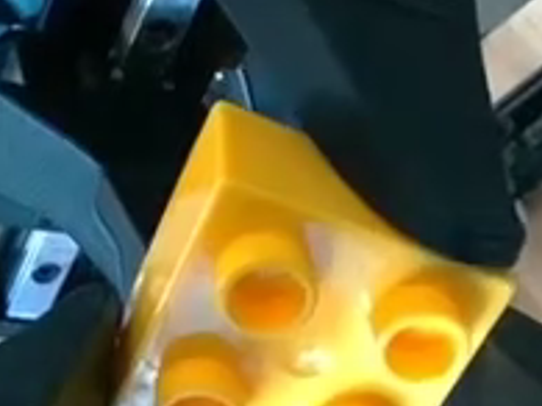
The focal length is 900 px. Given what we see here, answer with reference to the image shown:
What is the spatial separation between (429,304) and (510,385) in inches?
0.41

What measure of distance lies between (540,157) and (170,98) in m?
0.45

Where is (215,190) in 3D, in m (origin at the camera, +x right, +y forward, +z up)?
(-0.006, 0.088, 0.001)

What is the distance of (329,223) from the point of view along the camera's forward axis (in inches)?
3.50

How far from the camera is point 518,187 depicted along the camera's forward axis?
0.58 m

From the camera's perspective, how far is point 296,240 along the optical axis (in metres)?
0.09

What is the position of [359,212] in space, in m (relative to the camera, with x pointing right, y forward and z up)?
(0.009, 0.092, -0.001)

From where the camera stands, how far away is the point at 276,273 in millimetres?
91

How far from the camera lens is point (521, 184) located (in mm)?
581

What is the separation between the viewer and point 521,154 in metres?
0.58

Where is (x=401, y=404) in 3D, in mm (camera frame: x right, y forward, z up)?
(14, 98, -21)

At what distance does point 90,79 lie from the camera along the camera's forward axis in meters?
0.16

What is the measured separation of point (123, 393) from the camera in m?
0.10

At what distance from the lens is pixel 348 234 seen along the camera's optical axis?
0.294 feet

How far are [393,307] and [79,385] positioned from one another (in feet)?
0.10
